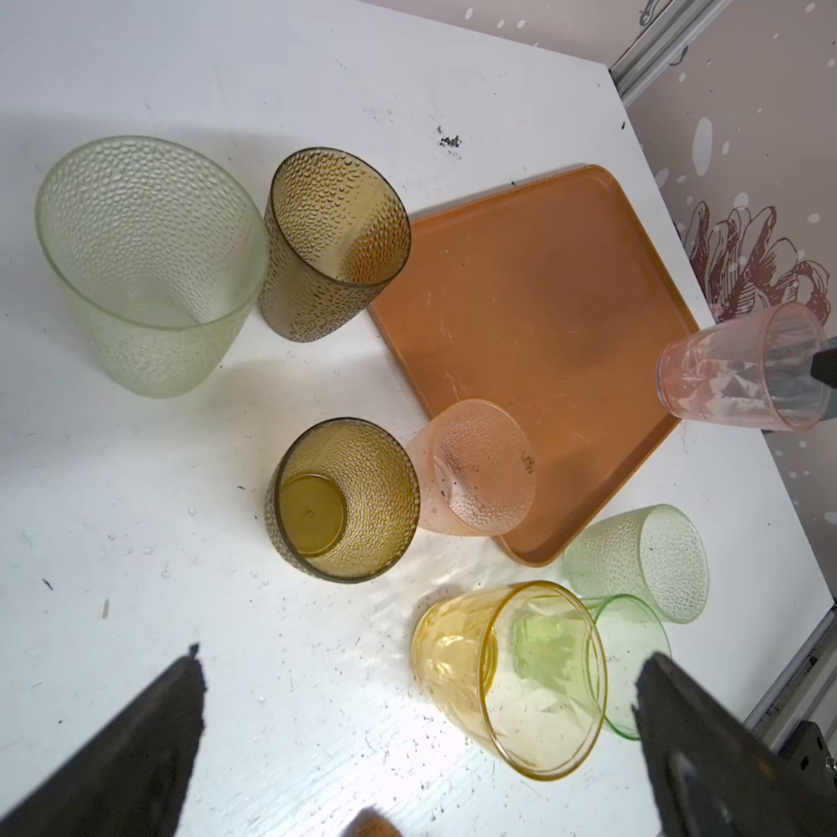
Operator: Is the right half of the image free of the frosted tumbler at (736, 373)?
Robot: no
Operator: If this photo were printed on thin paper and viewed from the back against a light, which side would the frosted tumbler at (736, 373) be on, left or right?
Robot: left
